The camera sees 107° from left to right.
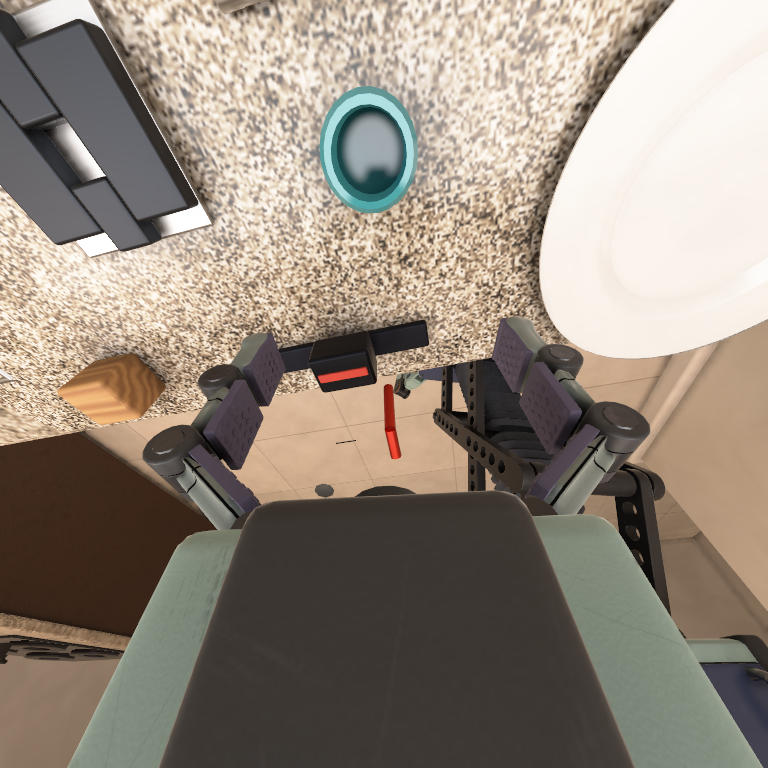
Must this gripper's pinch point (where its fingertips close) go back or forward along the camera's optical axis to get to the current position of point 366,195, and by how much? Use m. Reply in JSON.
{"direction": "forward", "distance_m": 0.066}

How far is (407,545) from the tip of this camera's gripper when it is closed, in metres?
0.117

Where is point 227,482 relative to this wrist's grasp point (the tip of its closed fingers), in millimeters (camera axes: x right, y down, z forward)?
(-42, 46, -65)

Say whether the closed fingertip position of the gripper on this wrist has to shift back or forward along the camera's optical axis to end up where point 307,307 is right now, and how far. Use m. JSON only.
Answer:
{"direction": "forward", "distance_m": 0.145}

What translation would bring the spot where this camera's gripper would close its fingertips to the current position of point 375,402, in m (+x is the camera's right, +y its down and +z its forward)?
(-0.051, 0.128, 1.503)

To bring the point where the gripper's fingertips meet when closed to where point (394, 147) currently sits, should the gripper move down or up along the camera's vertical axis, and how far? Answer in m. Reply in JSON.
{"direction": "up", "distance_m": 0.147}

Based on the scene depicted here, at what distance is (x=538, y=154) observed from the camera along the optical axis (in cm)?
20.8

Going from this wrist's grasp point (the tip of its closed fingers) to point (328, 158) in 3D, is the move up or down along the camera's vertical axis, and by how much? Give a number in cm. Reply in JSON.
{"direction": "up", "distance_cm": 11.1}

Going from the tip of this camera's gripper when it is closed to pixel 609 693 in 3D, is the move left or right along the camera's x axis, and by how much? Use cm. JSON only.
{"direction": "right", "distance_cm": 2.5}

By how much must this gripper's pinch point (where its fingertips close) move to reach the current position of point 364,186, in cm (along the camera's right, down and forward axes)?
(-1.6, -13.0, 7.4)

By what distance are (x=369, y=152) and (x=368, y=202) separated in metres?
0.054

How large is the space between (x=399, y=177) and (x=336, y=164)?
4.3cm

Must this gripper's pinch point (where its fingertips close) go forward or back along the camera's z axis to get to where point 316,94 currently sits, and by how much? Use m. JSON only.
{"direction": "forward", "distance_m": 0.047}

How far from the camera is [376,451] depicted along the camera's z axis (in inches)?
77.11

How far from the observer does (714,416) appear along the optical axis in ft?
4.401

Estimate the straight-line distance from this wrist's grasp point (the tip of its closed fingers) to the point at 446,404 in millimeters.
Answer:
809

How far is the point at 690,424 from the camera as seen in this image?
4.826ft

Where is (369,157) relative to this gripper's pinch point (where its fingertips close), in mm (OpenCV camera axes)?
(-12, -143, 62)

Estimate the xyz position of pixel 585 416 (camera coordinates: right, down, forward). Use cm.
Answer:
(6.2, 1.0, 8.6)

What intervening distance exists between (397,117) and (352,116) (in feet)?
0.184
